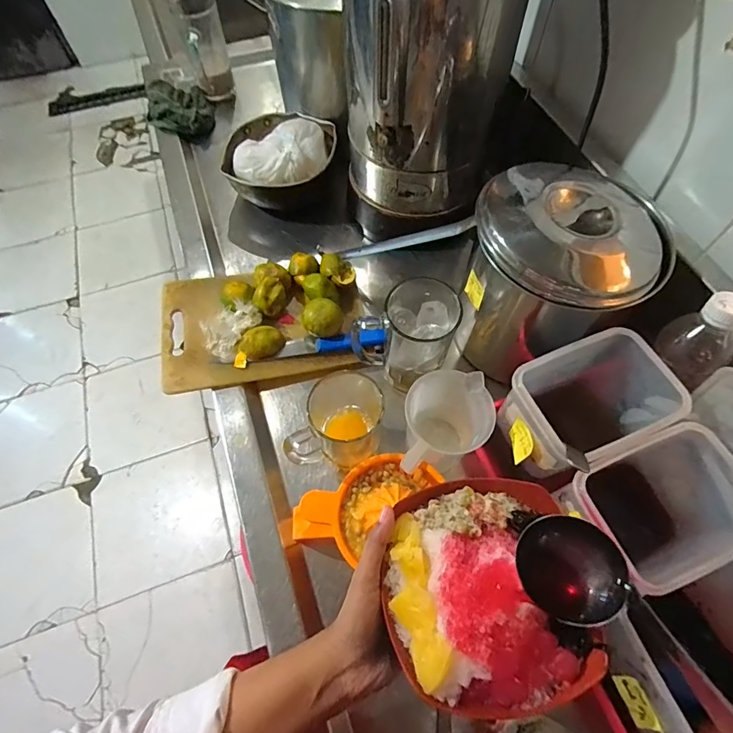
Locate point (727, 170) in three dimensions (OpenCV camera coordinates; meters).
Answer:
(0.389, -0.211, 0.448)

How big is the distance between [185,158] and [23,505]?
1.239m

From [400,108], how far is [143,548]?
140.3cm

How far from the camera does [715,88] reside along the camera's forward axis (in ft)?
1.412

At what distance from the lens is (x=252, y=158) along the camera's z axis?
0.689m

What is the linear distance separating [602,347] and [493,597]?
28.9 centimetres

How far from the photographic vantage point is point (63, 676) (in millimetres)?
1111

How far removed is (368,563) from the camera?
0.349 metres

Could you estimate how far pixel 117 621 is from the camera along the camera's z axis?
1197mm

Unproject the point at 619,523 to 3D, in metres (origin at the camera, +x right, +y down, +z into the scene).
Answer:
(0.291, 0.180, 0.478)

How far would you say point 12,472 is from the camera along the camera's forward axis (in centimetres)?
135.9

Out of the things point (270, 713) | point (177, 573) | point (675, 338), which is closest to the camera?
point (270, 713)

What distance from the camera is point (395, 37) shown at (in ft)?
1.466

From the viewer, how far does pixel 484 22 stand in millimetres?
467

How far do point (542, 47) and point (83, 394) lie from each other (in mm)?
1681

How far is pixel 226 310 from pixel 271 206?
24.4cm

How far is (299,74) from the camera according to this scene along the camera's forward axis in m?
0.740

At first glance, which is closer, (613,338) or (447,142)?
(613,338)

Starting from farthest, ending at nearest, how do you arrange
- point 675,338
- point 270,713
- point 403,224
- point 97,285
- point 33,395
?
point 97,285, point 33,395, point 403,224, point 675,338, point 270,713

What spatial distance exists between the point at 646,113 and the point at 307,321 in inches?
19.68

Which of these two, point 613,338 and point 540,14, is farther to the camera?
point 540,14

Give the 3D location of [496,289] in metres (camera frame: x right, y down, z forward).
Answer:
(0.154, -0.092, 0.493)
